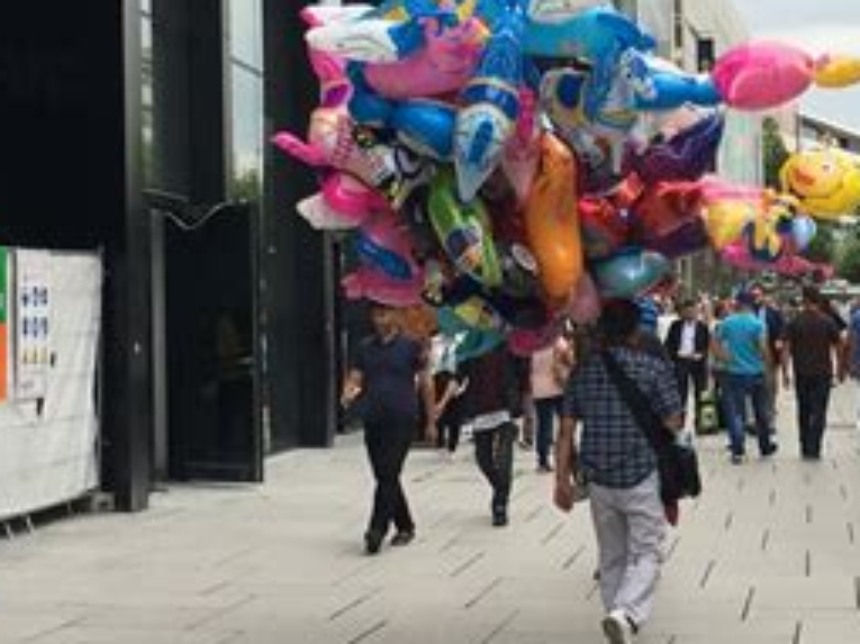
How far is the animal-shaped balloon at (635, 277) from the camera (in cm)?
879.7
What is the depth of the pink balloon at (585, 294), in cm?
862.5
